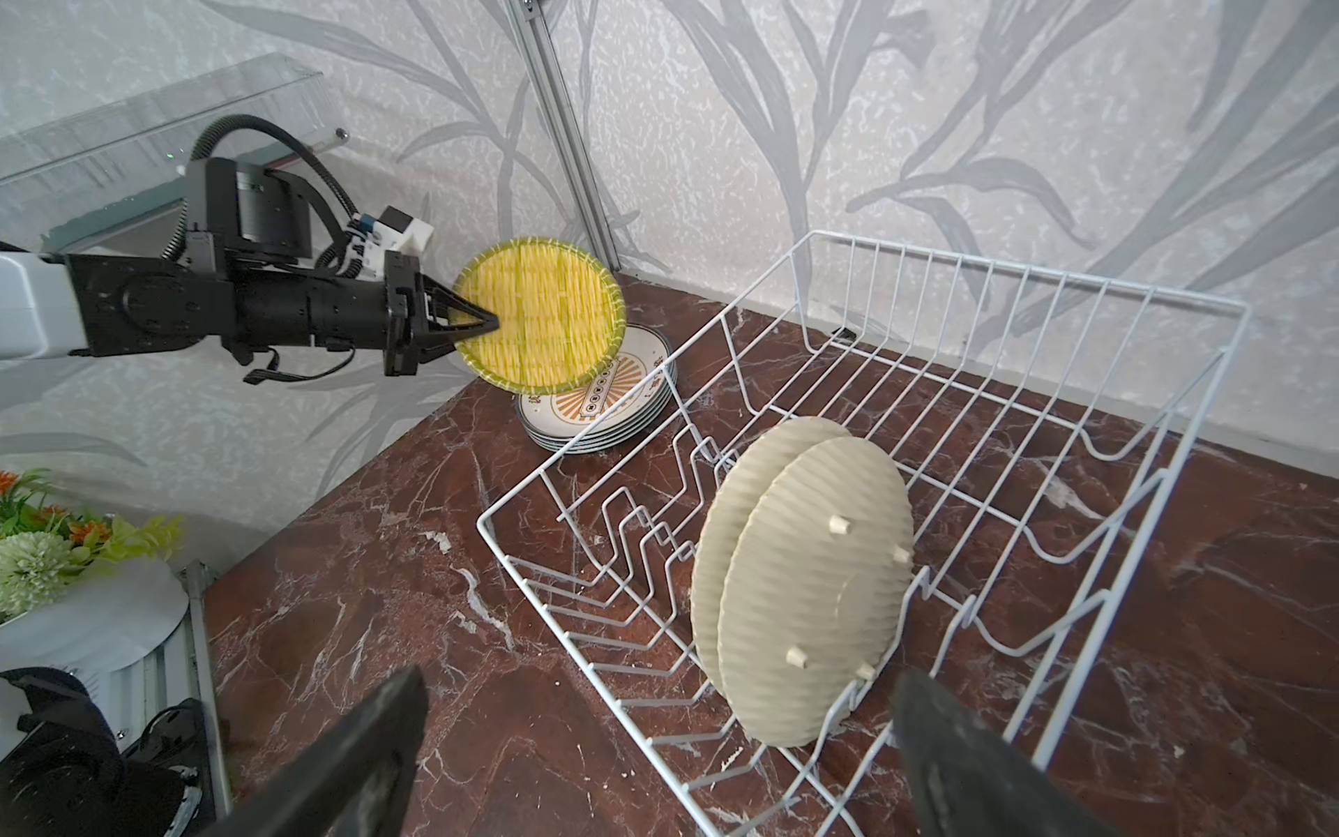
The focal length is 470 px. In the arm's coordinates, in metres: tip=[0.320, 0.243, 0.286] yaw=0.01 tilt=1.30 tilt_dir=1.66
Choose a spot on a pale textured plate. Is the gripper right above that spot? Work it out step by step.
Pale textured plate: pixel (816, 585)
Going straight down, the gripper lands: below the picture
Error right in the picture ≈ 0.049 m
Error up in the picture ≈ 0.097 m
Picture right, in the arm's axes = (cos(yaw), sin(yaw)) = (cos(0.01), sin(0.01)) = (1.000, 0.010)
Picture up, in the arm's axes = (-sin(yaw), cos(yaw)) = (-0.010, 1.000)
Move = error right × picture right + error up × picture up = 0.049 × (1.000, 0.010) + 0.097 × (-0.010, 1.000) = (0.048, 0.097) m
Goal = tip + move = (0.320, 0.243) + (0.048, 0.097) = (0.368, 0.340) m
Distance to move = √(0.048² + 0.097²) = 0.108 m
Lined up (within 0.02 m)? 0.108 ≥ 0.02, so no
